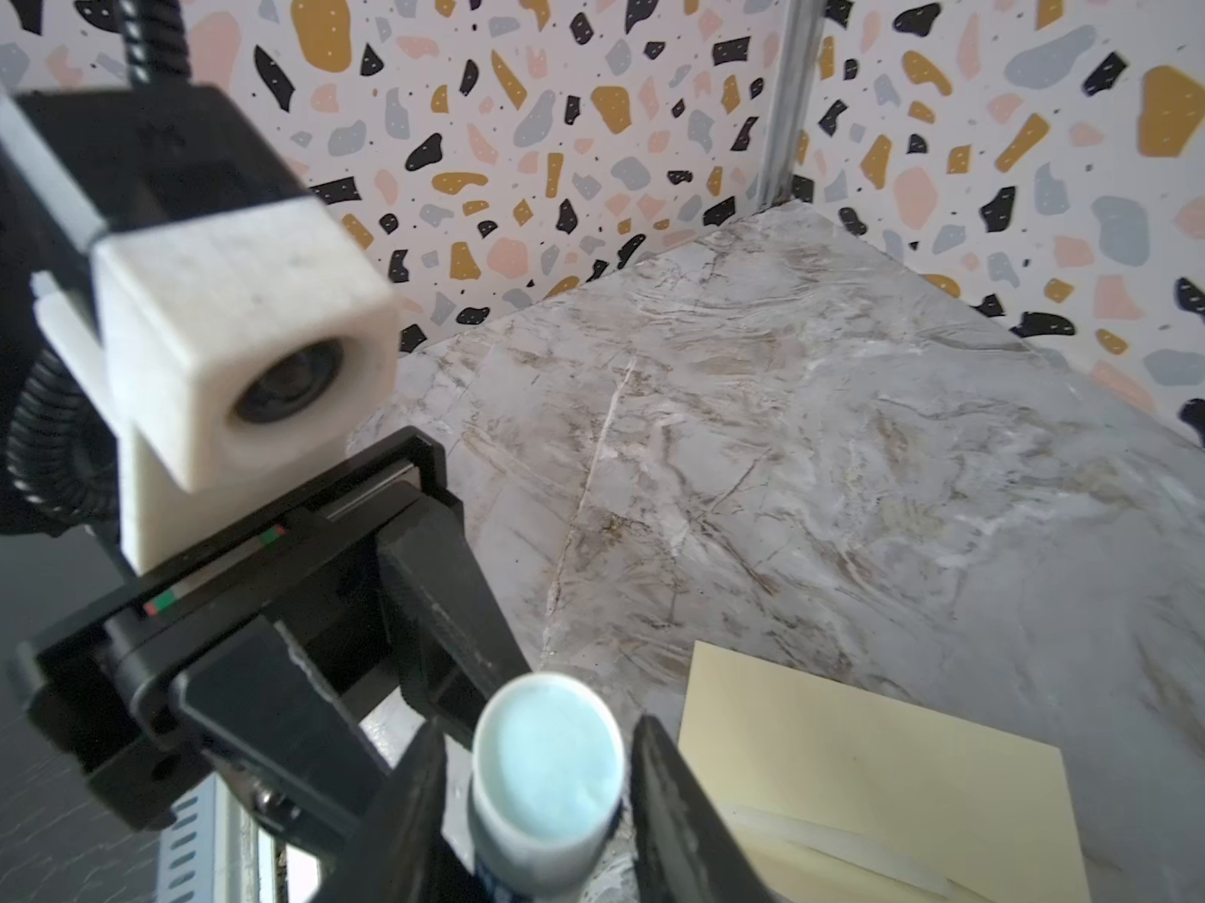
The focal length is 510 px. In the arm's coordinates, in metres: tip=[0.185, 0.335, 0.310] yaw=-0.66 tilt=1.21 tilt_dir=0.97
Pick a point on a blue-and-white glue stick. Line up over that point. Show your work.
Blue-and-white glue stick: at (548, 766)
Spot straight below the gripper: (533, 745)
Gap right in the picture ≈ 0.005 m
Gap up in the picture ≈ -0.008 m
Picture right, in the arm's axes = (cos(yaw), sin(yaw)) = (cos(-0.66), sin(-0.66)) = (0.790, -0.613)
Picture up, in the arm's axes = (-sin(yaw), cos(yaw)) = (0.613, 0.790)
Move = gap right × picture right + gap up × picture up = 0.005 × (0.790, -0.613) + (-0.008) × (0.613, 0.790) = (-0.001, -0.009) m
New position = tip + move = (0.185, 0.335) + (-0.001, -0.009) = (0.184, 0.326) m
Length of the move = √((-0.001)² + (-0.009)²) = 0.009 m
Lined up to begin with (within 0.02 m)? 0.009 < 0.02, so yes
